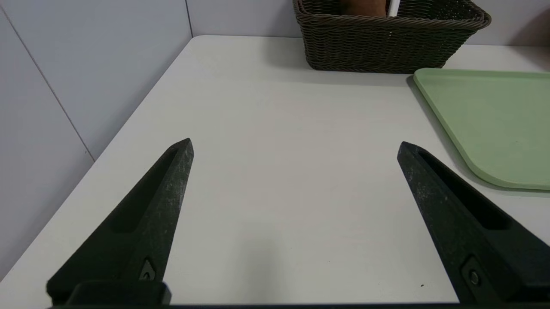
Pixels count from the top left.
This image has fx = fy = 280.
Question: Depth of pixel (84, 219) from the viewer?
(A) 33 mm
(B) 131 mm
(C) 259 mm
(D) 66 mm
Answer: (C) 259 mm

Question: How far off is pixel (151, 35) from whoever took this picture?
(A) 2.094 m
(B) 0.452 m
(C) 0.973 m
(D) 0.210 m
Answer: (B) 0.452 m

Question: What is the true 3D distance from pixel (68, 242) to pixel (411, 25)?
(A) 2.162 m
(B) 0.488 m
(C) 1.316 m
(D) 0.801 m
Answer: (B) 0.488 m

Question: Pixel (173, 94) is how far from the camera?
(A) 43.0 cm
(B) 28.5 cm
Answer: (A) 43.0 cm

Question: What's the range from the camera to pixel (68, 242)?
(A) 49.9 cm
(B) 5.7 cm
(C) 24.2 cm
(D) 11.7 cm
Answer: (C) 24.2 cm

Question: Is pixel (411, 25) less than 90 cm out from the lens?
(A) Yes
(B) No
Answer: (A) Yes

